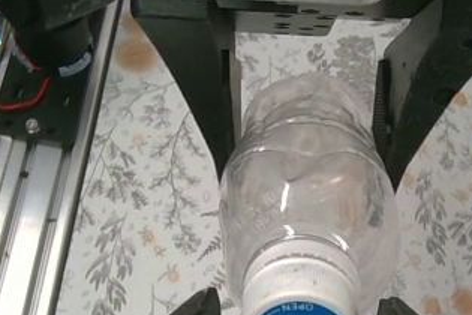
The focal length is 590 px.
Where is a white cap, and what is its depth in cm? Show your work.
Position in the image: (298, 303)
Edge pixels: (241, 311), (355, 311)
Span in the image = 355 - 241 = 114 px
True span: about 2.8 cm
Depth = focal length * true span / span in the image = 590 * 2.8 / 114 = 14.5 cm
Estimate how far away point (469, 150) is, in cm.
66.2
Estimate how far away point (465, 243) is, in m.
0.61
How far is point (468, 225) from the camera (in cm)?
62.2
